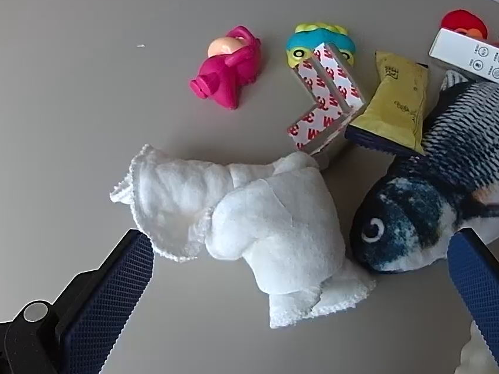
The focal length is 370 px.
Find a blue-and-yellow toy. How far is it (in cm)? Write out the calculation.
Position in the image: (308, 35)
Opposite edges: (286, 46), (353, 42)
Apparent span = sqrt((353 - 286)^2 + (46 - 42)^2) = 67 px
Real span ≈ 5.4 cm
Depth = focal length * real span / apparent span = 370 * 5.4 / 67 = 29.8 cm
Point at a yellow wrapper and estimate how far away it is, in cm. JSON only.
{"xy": [394, 115], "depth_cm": 19.8}
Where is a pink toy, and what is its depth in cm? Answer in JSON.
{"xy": [223, 72], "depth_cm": 24.8}
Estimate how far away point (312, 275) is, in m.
0.151
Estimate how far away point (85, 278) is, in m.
0.078
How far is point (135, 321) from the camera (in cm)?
16.6
